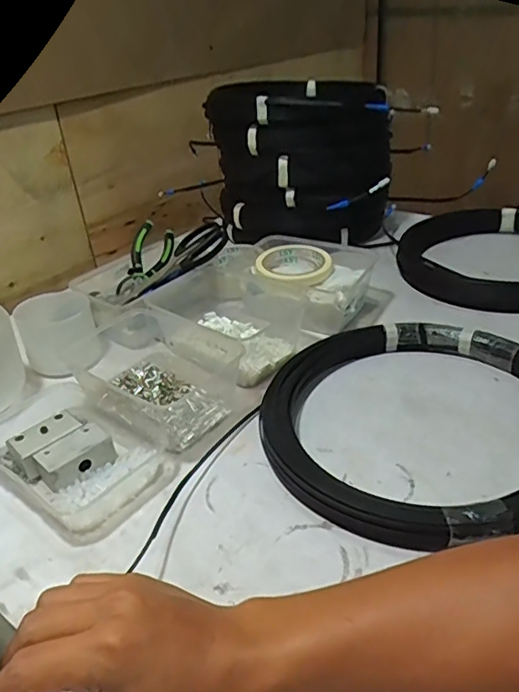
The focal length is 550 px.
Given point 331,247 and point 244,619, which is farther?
point 331,247

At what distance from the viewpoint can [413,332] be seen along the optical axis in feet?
1.998

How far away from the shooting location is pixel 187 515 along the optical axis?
18.03 inches

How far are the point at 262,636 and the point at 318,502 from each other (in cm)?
14.5

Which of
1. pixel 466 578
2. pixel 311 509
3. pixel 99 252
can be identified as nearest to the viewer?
pixel 466 578

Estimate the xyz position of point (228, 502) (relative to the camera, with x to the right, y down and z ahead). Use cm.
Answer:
(-2.7, 13.3, 46.7)

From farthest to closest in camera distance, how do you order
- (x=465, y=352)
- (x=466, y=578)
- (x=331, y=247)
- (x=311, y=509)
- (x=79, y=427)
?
(x=331, y=247), (x=465, y=352), (x=79, y=427), (x=311, y=509), (x=466, y=578)

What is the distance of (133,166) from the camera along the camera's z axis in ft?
3.492

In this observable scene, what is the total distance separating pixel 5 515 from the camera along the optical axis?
472 mm

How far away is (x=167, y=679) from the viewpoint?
26.8 cm

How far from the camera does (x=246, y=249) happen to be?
80.3cm

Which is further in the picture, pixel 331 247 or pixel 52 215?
pixel 52 215

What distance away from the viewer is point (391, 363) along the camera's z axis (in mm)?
608

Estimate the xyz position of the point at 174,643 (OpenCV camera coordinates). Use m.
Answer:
(-0.043, 0.152, 0.280)

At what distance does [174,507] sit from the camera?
0.467 metres

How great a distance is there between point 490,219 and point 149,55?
0.619 m

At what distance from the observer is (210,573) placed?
40.9cm

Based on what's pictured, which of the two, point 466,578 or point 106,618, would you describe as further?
point 466,578

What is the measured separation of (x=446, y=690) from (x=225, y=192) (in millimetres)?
769

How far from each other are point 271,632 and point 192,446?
0.788 feet

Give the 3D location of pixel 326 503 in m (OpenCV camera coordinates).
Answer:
(0.052, 0.122, 0.425)

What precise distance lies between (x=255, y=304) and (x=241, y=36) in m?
0.754

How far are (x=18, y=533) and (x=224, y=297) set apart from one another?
393 millimetres
